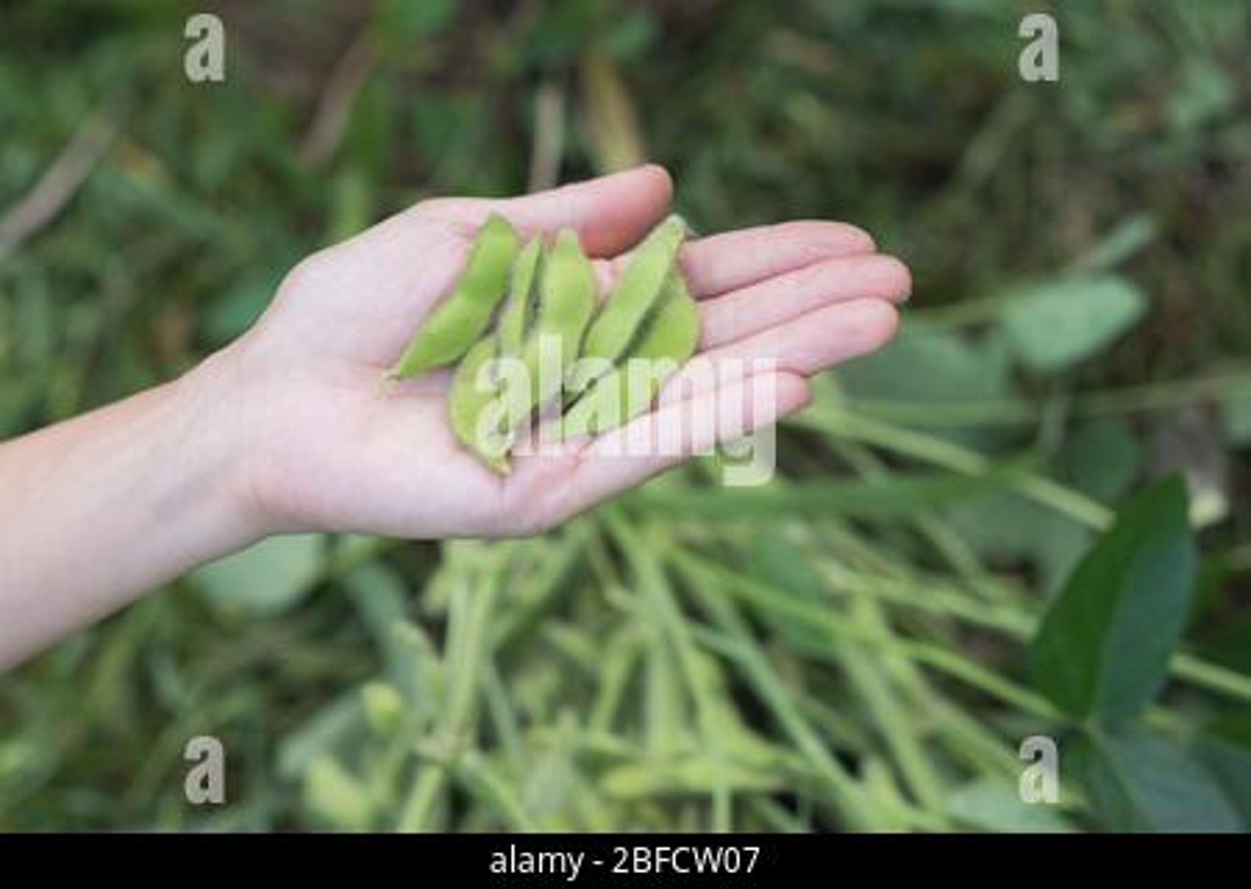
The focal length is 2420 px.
gripper opening for the green soybean pod at pixel (560, 315): 13 mm.
the cluster of edamame pods at pixel (554, 337) width estimate: 76 mm.
the green soybean pod at pixel (560, 315) ↔ the cluster of edamame pods at pixel (554, 337) distance: 6 mm.
